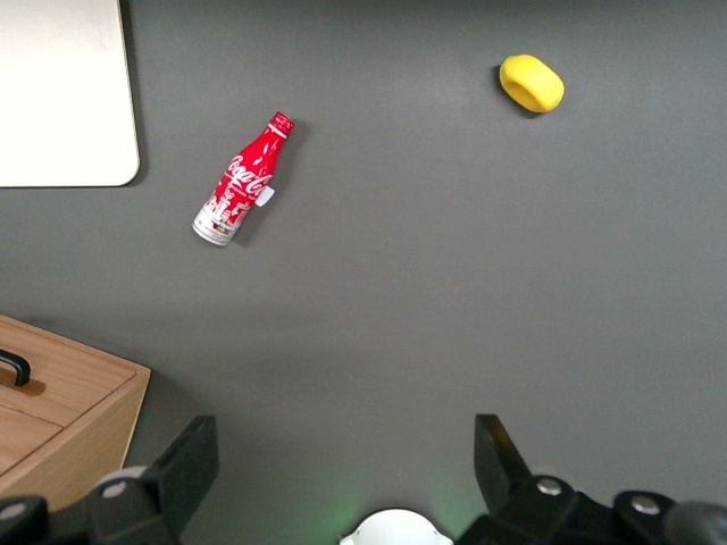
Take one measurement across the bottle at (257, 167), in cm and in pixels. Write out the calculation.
True size ≈ 19.2 cm
Edge pixels: (210, 242), (290, 118)
Apparent size = √((290 − 210)² + (242 − 118)²) = 148 px
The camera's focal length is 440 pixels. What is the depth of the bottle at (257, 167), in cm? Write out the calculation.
Distance from the camera = focal length × true size ÷ apparent size = 440 × 19.2 ÷ 148 = 57.1 cm
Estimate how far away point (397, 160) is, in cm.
58.7
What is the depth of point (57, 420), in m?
0.495
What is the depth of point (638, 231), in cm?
60.1
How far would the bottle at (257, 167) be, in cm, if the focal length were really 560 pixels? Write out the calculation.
Distance from the camera = focal length × true size ÷ apparent size = 560 × 19.2 ÷ 148 = 72.6 cm
